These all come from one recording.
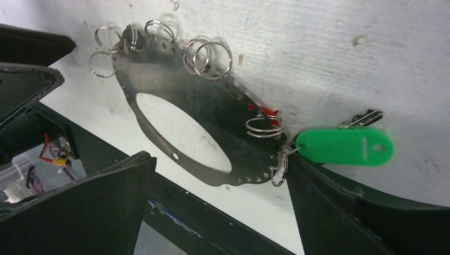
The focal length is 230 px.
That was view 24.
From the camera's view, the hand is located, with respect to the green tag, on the left.
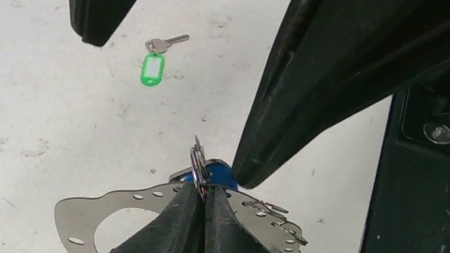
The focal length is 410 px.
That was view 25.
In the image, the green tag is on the left.
